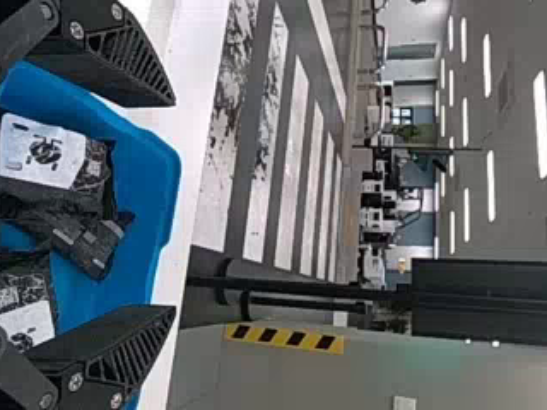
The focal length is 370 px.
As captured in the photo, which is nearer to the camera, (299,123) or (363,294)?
(363,294)

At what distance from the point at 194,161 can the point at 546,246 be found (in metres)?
4.591

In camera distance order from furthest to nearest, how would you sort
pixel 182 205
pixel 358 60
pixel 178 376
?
pixel 358 60
pixel 178 376
pixel 182 205

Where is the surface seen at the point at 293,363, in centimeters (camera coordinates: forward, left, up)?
(230.2, -12.6, -98.3)

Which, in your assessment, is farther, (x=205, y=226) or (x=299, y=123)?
(x=299, y=123)

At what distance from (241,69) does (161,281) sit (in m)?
2.316

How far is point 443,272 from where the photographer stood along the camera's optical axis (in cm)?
155.9

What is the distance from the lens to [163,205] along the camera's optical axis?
0.483m

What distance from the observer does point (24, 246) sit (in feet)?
1.223

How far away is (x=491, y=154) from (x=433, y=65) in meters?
4.596

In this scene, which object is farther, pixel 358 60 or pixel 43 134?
pixel 358 60

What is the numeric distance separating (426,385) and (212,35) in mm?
2136

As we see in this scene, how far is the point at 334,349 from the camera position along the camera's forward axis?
2.248 meters

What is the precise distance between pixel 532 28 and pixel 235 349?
5.406 metres

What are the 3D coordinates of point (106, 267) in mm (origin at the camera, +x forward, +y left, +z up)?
(438, 187, -71)

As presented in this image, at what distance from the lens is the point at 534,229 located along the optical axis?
168.17 inches

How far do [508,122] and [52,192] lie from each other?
259.23 inches

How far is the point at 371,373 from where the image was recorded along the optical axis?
214.9 centimetres

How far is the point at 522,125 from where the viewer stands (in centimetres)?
484.3

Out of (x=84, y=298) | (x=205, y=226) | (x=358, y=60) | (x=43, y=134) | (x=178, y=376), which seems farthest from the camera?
(x=358, y=60)

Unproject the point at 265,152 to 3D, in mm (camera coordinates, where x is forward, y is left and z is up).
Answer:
(3138, 57, 438)

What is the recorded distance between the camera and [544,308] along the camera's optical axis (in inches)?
52.87

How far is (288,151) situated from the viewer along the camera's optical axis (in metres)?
3.725
